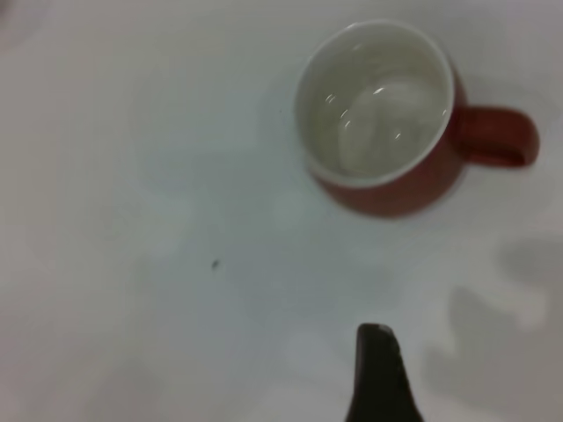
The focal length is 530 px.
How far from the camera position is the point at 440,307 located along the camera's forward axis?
0.918ft

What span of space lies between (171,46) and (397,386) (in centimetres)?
30.8

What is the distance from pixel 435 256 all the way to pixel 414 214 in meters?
0.025

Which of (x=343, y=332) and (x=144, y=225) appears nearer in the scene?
(x=343, y=332)

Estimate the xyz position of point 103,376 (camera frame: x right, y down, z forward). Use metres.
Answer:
(-0.111, 0.103, 0.344)

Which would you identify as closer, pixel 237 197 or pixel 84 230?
pixel 237 197

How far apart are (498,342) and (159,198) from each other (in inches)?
8.43

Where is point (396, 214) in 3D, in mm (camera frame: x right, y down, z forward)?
(65, 0, 289)

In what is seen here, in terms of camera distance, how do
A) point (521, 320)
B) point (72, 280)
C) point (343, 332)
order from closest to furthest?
point (521, 320) → point (343, 332) → point (72, 280)

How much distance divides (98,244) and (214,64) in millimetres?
141

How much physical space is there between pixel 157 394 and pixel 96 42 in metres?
0.241

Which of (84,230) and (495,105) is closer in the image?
(495,105)

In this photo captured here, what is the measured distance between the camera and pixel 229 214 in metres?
0.327

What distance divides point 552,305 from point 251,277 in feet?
0.521

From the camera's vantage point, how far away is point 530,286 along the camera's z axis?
0.267 m

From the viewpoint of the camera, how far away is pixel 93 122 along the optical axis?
370 mm

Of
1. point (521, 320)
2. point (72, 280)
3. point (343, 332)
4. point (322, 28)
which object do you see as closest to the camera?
point (521, 320)

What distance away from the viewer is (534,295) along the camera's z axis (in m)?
0.266

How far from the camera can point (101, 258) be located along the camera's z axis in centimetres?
35.7

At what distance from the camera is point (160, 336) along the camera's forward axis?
333 millimetres

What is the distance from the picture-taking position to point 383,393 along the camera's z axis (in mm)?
94

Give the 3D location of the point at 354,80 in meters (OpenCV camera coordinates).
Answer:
(0.042, -0.072, 0.287)

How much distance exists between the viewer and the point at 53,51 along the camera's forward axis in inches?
15.34
